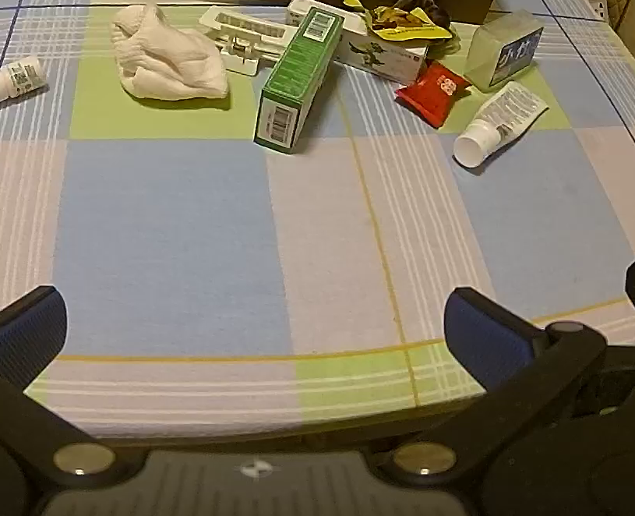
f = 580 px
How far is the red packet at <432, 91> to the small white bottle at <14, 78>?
Looks like 0.343m.
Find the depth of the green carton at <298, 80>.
Around 0.394m.
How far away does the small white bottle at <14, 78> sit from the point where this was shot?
0.391m from the camera.
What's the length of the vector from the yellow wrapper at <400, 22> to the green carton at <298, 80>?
Approximately 0.135m.
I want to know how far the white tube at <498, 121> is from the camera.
0.466m from the camera.
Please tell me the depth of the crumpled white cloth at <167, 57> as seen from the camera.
Approximately 0.405m.
